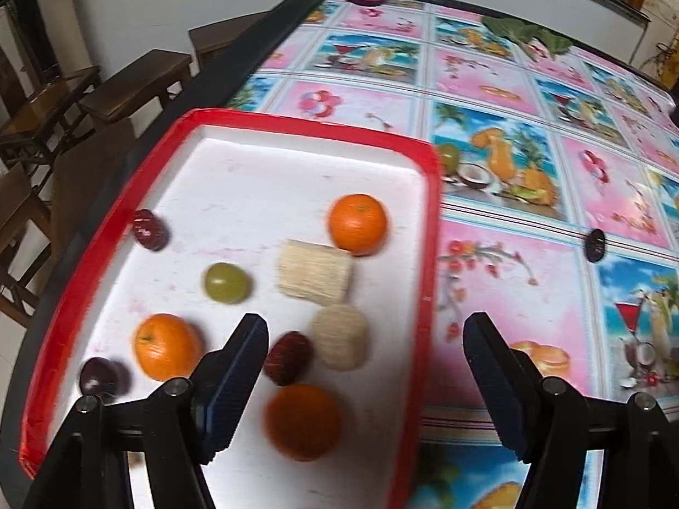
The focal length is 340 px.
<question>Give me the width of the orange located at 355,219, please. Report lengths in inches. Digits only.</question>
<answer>1.3</answer>
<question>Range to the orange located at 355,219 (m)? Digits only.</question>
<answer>0.190</answer>
